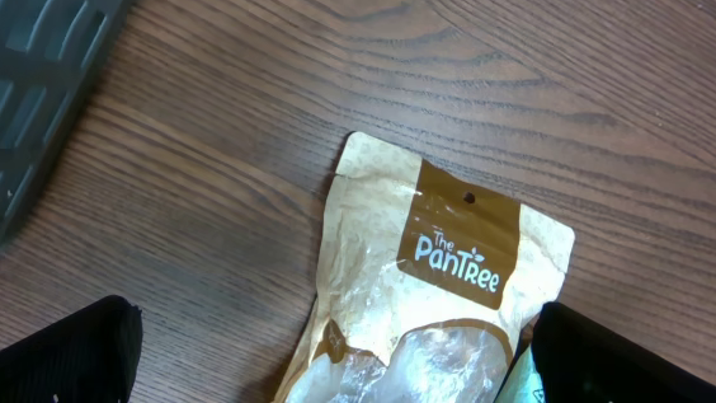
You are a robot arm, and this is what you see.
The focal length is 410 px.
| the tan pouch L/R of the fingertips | right |
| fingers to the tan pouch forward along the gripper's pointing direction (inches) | 4 |
